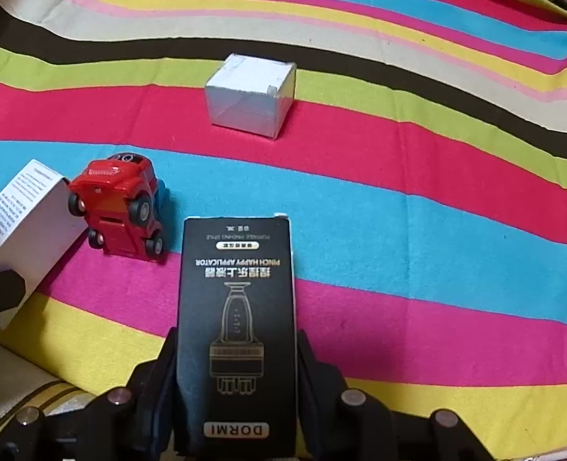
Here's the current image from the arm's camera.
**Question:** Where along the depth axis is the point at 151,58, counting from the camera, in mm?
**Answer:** The depth is 239 millimetres.

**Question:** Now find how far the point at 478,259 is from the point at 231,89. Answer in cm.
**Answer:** Close to 17.4 centimetres.

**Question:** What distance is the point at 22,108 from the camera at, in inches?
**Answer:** Looks like 8.1 inches.

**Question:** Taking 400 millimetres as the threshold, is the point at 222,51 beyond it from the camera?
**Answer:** no

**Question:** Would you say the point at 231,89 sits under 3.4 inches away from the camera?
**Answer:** no

